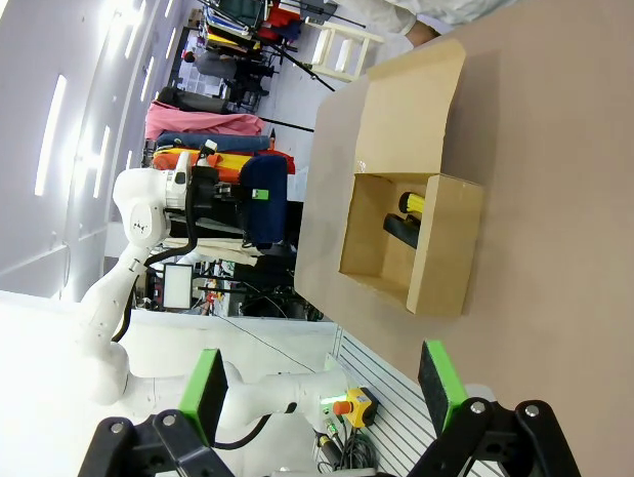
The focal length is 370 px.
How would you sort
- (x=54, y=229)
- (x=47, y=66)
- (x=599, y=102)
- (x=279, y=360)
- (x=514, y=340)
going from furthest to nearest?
(x=54, y=229) → (x=47, y=66) → (x=279, y=360) → (x=514, y=340) → (x=599, y=102)

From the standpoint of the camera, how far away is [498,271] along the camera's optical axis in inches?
17.14

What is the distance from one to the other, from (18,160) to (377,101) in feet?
9.18

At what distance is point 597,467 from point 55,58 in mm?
3645

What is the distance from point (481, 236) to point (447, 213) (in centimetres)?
6.6

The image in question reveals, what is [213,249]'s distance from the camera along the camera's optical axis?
2.02 metres

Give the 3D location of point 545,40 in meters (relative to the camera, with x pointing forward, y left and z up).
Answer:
(0.365, -0.292, 0.255)

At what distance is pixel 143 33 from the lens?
480.8 centimetres

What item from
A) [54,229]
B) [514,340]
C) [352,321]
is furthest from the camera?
[54,229]

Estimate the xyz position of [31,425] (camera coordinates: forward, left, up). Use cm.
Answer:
(142.7, 158.3, -102.1)

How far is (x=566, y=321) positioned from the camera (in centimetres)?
32.9

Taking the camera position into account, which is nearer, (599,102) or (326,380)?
(599,102)

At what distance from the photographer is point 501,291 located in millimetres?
426

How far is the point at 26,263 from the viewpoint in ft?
8.08

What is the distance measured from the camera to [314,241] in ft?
3.35

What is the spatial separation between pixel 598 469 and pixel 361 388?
28.10 inches

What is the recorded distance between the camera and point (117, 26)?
11.776ft

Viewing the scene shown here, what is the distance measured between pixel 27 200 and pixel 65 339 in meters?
1.56

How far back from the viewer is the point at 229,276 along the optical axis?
2760 mm

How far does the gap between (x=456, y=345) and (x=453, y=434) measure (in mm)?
429

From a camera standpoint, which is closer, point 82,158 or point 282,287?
point 282,287

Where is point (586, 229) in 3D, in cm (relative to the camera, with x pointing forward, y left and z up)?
(32.0, -28.3, 1.1)

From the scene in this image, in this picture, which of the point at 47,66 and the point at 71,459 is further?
the point at 47,66
